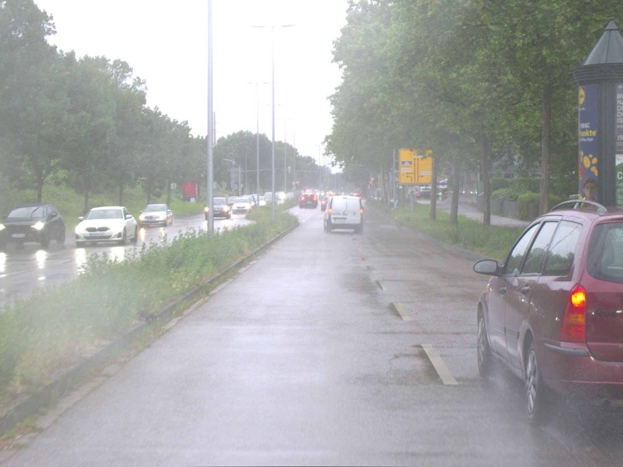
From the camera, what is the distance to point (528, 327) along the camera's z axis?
8.02 meters

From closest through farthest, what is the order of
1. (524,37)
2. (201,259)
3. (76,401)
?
(76,401)
(201,259)
(524,37)

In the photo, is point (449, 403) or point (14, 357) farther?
point (449, 403)

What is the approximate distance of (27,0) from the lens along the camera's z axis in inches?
2422

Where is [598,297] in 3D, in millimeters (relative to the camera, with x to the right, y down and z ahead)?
(1651, 369, 7707)

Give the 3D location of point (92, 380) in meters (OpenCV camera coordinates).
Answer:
(-1.77, 1.19, 10.78)

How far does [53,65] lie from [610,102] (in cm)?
4127

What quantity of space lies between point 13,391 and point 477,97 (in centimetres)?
4222

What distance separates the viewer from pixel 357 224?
208ft

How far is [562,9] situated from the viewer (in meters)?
34.0

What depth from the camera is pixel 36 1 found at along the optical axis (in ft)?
207

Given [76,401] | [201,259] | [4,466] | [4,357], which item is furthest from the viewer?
[201,259]

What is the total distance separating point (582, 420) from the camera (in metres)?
7.86

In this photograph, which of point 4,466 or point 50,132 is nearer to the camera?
point 4,466

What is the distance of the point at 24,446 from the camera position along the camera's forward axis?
8030 millimetres

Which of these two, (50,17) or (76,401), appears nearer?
(76,401)

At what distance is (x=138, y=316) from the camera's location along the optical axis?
45.2ft

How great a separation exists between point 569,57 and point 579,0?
1.46 m

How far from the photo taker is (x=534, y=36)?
34.5 meters

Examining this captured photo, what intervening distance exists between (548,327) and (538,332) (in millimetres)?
89

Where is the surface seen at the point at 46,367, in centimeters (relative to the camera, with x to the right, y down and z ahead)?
(-195, 98, 979)

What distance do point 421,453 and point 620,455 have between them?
117cm

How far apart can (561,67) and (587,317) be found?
29414 mm
